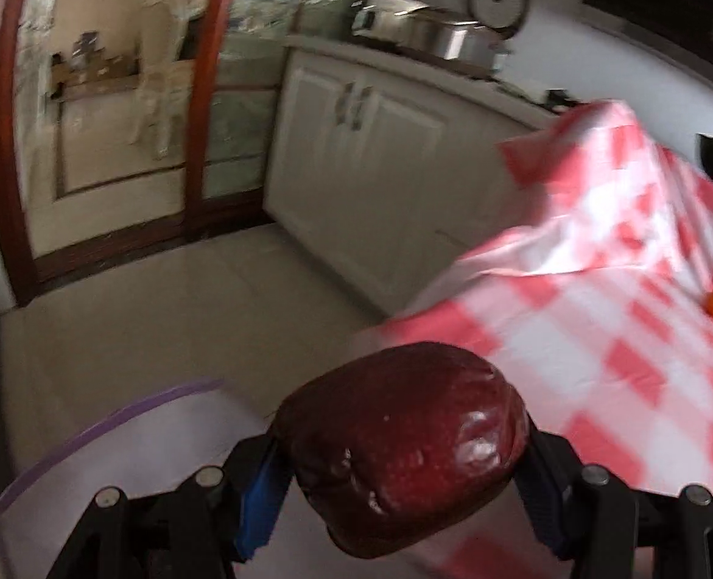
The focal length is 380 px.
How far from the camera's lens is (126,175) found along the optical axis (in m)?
1.67

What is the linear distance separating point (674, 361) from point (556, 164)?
0.20 m

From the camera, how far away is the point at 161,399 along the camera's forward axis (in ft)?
0.80

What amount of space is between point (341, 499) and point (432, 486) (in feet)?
0.06

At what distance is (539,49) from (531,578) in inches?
53.95

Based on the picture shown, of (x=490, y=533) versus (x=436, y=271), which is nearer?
(x=490, y=533)

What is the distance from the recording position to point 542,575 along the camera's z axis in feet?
0.42

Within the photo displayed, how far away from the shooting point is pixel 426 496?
0.217ft

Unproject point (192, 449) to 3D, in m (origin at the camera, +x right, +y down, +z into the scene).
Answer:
(-0.147, 0.135, 0.286)

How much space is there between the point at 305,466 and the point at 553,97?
983 mm

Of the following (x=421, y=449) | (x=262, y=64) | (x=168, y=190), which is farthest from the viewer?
(x=168, y=190)

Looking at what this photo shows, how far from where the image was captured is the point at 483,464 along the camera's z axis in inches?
2.85

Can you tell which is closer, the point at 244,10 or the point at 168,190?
the point at 244,10

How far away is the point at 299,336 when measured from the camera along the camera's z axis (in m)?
1.12

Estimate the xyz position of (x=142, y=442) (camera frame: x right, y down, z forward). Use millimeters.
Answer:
(-175, 118, 247)

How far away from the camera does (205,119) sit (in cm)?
121.0

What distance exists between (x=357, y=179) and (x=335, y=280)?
432 millimetres

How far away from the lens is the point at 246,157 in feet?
4.77

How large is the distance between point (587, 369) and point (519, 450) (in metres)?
0.16

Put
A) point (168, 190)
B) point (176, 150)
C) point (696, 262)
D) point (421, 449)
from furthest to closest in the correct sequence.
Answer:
point (176, 150) → point (168, 190) → point (696, 262) → point (421, 449)

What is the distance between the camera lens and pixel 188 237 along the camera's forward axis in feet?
4.63

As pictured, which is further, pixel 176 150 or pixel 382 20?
pixel 176 150

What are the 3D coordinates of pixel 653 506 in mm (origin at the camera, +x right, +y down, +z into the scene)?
(62, 46, 51)
